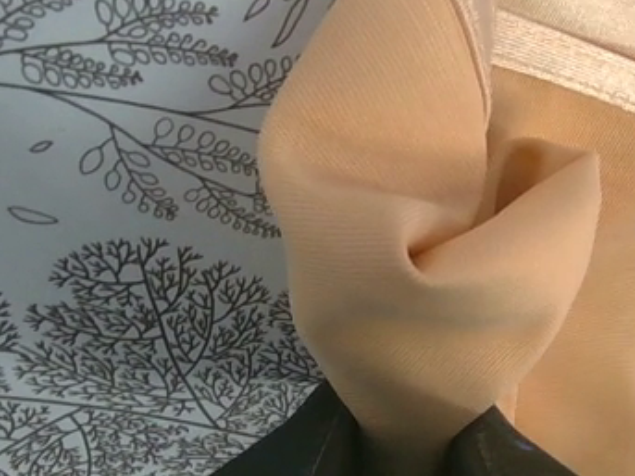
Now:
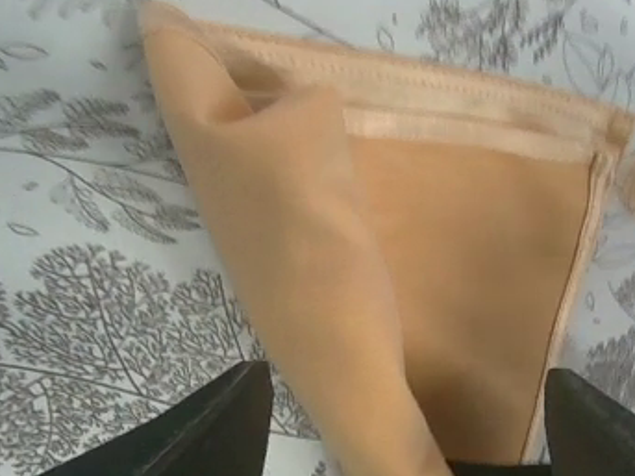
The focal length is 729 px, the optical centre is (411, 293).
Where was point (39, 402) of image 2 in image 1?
[72, 440]
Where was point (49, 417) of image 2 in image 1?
[86, 456]
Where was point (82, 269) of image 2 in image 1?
[132, 273]
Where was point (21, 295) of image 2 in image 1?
[35, 309]
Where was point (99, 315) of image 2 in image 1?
[158, 334]
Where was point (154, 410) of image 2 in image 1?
[235, 444]
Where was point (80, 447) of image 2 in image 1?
out of view
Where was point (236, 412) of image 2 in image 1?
on the gripper
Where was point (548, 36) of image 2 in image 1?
out of view
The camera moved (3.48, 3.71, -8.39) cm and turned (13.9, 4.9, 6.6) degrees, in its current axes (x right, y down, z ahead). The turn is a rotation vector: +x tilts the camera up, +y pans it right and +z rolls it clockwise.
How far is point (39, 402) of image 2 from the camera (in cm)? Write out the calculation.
Same point in image 1: (72, 440)
Lens distortion: small
With the camera's turn undone = (72, 440) rotated by (-13.9, -4.9, -6.6) degrees = (-11, 699)
Disparity in y = 699 - 402 = 297 px
Pixels from centre = 699 - 293 = 406 px
Depth = (focal length * move down - pixels from centre * move ahead) / disparity = (729 * 3.71 - 406 * (-8.39)) / 297 = (2704.59 - (-3406.34)) / 297 = 6110.93 / 297 = 20.6 cm
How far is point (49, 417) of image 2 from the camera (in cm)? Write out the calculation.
Same point in image 1: (86, 456)
Lens distortion: small
With the camera's turn undone = (86, 456) rotated by (-13.9, -4.9, -6.6) degrees = (6, 717)
Disparity in y = 717 - 417 = 300 px
Pixels from centre = 717 - 293 = 424 px
Depth = (focal length * move down - pixels from centre * move ahead) / disparity = (729 * 3.71 - 424 * (-8.39)) / 300 = (2704.59 - (-3557.36)) / 300 = 6261.95 / 300 = 20.9 cm
